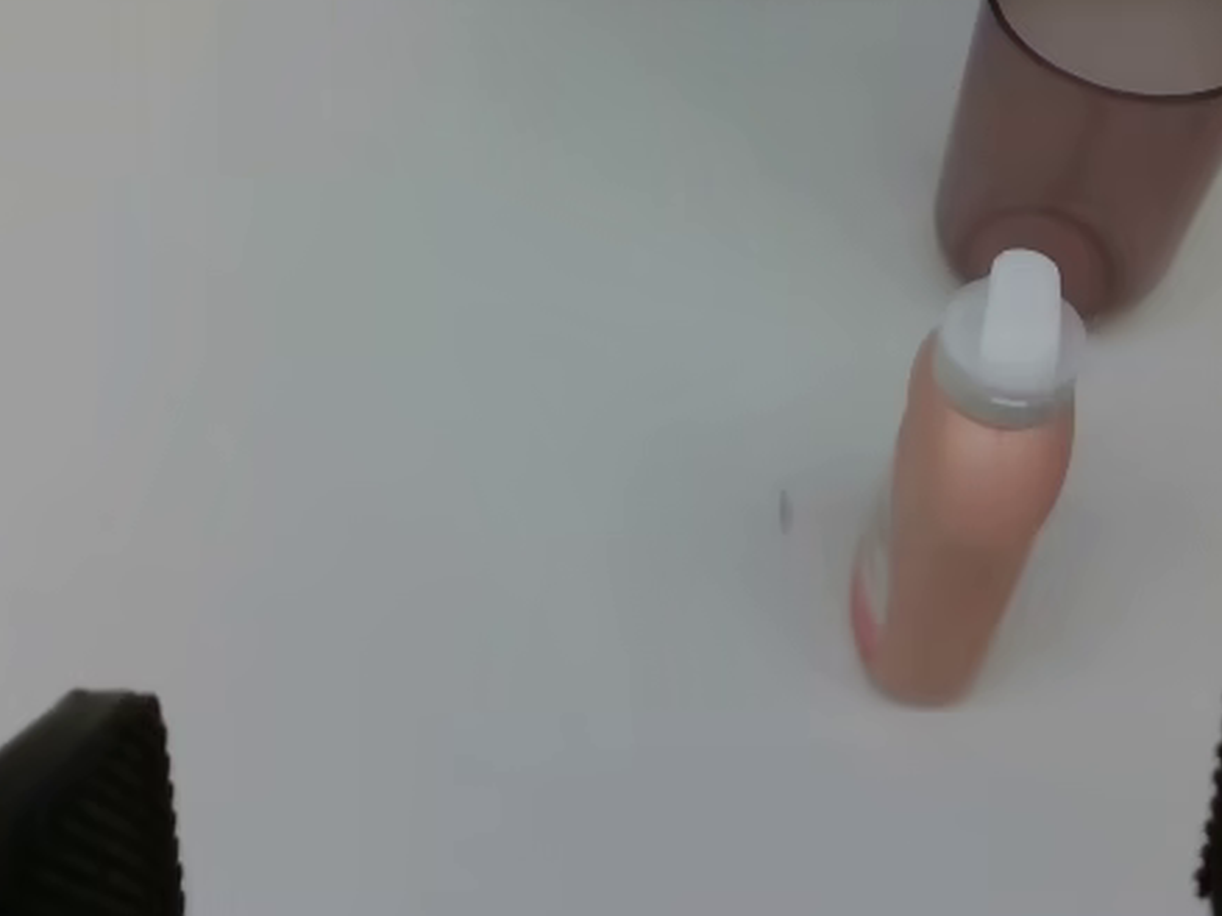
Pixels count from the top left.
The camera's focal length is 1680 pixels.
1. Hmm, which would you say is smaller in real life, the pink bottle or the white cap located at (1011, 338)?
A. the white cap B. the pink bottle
A. the white cap
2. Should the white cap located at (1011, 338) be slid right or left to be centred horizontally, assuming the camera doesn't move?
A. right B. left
B. left
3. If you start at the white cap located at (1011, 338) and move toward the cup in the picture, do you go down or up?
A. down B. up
B. up
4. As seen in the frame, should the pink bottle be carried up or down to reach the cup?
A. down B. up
B. up
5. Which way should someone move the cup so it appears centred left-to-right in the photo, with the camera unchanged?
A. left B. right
A. left
